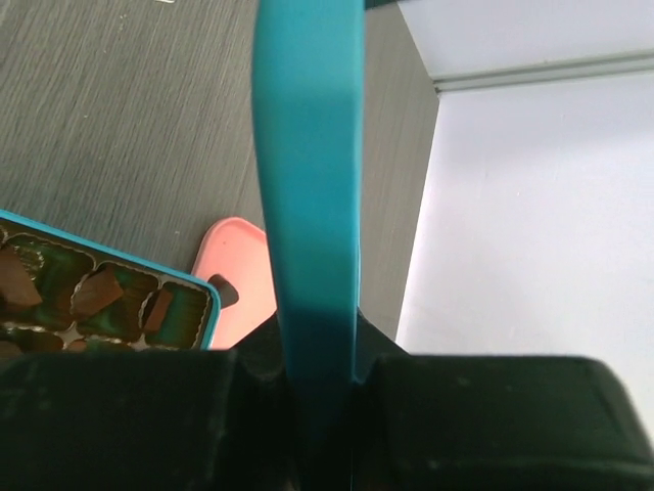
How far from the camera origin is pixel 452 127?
0.848 metres

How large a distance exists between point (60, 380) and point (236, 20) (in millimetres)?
380

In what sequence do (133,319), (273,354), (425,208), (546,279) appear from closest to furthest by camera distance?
1. (273,354)
2. (133,319)
3. (546,279)
4. (425,208)

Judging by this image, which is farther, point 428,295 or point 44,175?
point 428,295

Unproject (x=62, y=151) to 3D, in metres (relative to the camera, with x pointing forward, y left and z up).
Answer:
(0.240, 0.161, 0.056)

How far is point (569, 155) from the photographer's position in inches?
28.24

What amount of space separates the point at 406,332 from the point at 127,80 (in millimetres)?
637

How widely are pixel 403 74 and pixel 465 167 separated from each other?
0.244 m

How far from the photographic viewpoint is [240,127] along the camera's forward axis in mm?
363

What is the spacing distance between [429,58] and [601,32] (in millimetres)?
294

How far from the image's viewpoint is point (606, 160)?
0.686 m

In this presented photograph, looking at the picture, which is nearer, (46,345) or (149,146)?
(46,345)

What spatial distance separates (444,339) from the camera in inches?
28.76

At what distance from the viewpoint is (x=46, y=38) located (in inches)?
8.97

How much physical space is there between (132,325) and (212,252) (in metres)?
0.108

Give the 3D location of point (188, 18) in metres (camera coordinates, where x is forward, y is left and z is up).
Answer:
(0.306, 0.108, 0.175)

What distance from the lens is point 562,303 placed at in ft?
2.152

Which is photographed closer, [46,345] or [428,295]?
[46,345]

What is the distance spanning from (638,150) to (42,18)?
0.815 meters

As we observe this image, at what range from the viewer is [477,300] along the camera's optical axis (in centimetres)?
72.2

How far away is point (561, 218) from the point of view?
69.4 cm

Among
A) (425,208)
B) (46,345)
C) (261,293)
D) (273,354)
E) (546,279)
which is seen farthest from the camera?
(425,208)

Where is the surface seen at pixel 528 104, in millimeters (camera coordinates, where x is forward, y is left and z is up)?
(782, -395, 276)
